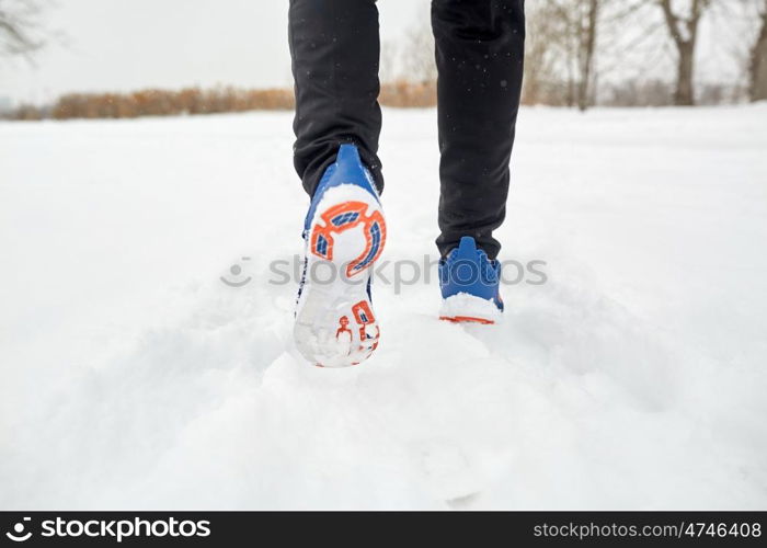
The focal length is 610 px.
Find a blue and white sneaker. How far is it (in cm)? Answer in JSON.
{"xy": [341, 265], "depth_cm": 75.8}
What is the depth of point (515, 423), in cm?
72.5
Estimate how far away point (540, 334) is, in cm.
97.5
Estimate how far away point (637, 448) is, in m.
0.707
